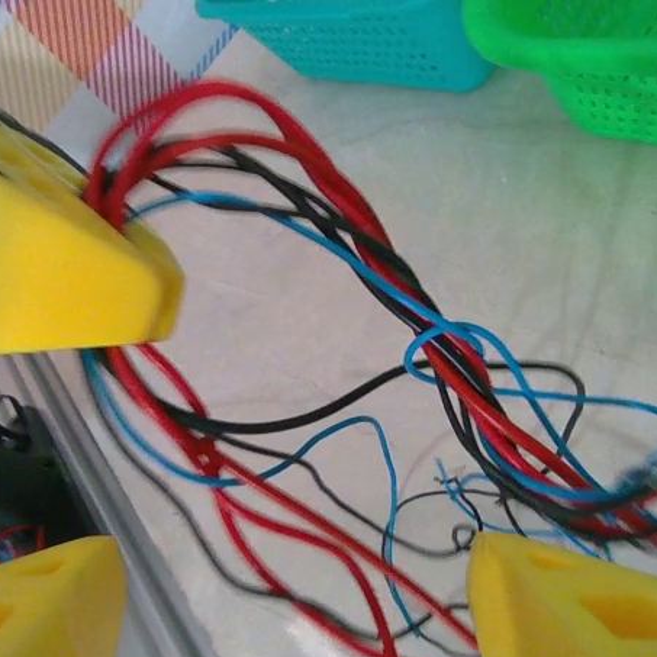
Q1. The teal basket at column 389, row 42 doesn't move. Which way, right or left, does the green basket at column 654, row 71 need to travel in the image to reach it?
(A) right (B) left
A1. B

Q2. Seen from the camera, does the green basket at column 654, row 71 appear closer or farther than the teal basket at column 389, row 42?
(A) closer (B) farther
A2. A

